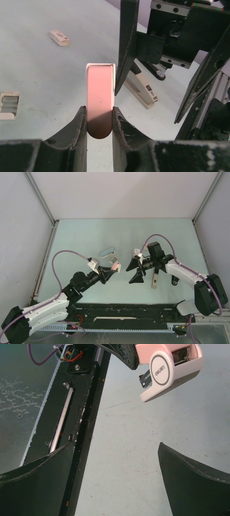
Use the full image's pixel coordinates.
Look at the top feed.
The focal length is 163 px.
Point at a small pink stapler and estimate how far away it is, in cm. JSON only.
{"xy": [100, 86], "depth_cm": 13.9}
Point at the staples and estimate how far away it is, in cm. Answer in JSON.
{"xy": [9, 102], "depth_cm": 31.6}
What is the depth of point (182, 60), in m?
0.23
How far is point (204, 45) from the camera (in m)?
0.19
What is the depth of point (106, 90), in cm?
13.9
